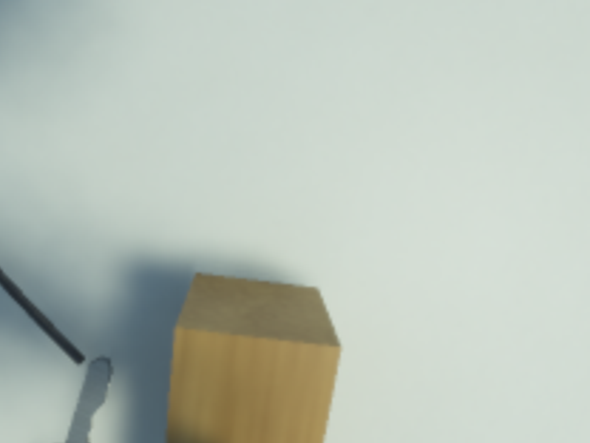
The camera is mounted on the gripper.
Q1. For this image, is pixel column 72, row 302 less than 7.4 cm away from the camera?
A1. No.

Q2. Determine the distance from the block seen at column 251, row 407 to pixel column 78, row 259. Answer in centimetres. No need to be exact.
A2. Best guess: 7 cm.

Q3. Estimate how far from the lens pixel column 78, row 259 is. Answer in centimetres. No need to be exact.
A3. It's 16 cm away.

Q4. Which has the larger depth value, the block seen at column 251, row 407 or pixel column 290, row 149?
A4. The more distant is pixel column 290, row 149.

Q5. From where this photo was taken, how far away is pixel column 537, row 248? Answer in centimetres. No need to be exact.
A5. Depth: 17 cm.

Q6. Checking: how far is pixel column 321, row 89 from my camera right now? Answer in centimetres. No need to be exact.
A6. Roughly 15 cm from the viewpoint.

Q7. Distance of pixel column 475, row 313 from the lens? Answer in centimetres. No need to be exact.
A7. Close to 17 cm.

